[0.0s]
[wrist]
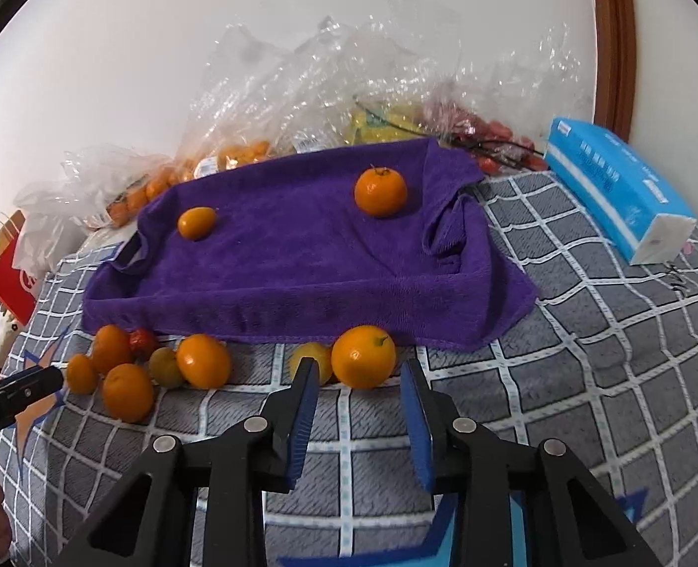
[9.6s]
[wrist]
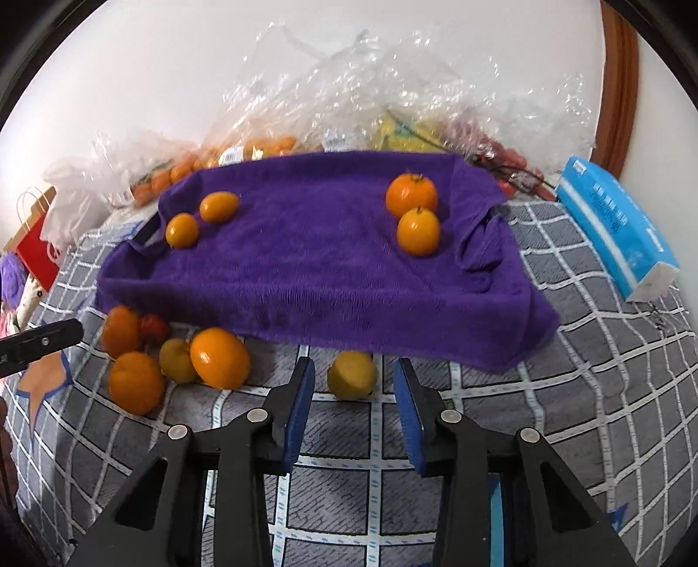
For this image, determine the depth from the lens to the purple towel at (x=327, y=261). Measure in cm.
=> 19.3
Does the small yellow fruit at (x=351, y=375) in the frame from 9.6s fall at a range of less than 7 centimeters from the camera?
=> Nope.
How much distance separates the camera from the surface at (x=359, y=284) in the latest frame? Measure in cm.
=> 17.5
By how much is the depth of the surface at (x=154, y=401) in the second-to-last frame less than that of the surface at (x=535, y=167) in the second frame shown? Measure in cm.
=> 9.6
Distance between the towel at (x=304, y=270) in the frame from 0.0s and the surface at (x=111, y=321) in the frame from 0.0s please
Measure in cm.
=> 18.0
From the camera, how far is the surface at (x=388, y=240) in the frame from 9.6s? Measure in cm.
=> 20.1
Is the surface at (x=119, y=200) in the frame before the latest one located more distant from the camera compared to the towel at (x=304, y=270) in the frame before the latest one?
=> Yep.
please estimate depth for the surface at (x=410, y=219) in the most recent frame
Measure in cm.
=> 17.6
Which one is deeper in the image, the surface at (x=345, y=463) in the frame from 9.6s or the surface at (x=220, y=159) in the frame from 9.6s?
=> surface at (x=220, y=159) in the frame from 9.6s
